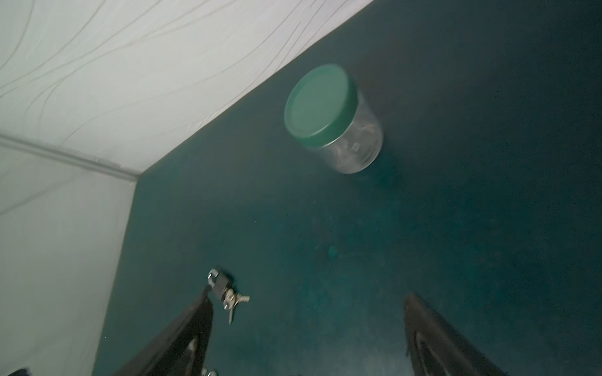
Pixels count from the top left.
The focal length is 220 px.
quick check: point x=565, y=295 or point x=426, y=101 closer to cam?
point x=565, y=295
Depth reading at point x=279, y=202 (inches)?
14.7
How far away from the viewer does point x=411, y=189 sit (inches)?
10.0
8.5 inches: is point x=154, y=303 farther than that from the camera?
yes
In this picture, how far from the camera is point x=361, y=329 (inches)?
9.8
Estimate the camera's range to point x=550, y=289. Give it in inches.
6.7
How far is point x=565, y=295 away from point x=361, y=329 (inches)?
6.9
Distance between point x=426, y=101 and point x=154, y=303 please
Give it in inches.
25.8
